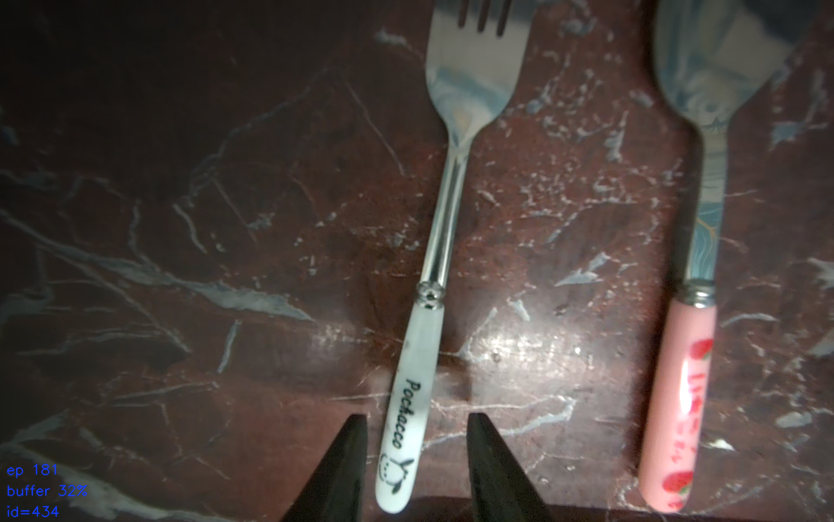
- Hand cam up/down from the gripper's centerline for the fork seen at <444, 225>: up
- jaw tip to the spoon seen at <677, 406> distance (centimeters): 8
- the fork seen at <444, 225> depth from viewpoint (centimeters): 8
